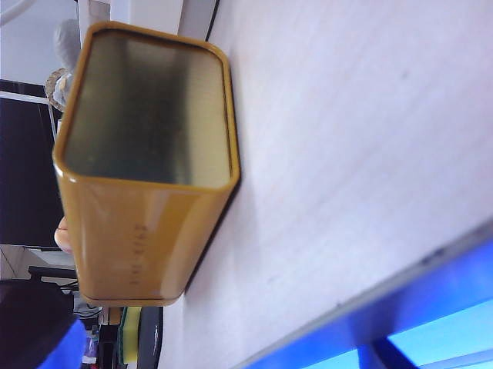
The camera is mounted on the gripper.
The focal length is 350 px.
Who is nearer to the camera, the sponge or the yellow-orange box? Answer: the yellow-orange box
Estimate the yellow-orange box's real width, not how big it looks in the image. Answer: 60 mm
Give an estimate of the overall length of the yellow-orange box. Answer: 156 mm
